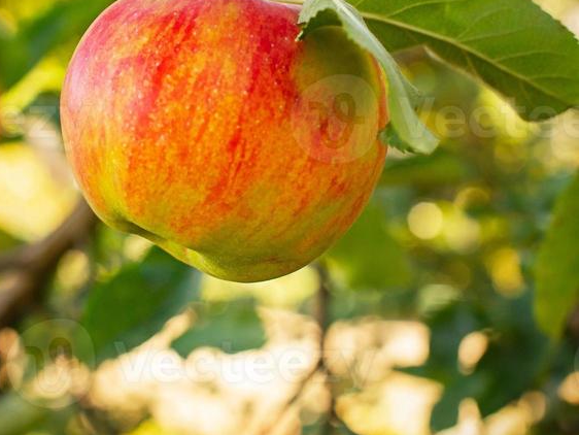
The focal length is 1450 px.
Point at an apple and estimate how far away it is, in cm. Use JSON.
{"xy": [225, 129], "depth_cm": 34.1}
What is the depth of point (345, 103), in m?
0.348
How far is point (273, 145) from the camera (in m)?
0.343
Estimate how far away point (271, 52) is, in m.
0.346
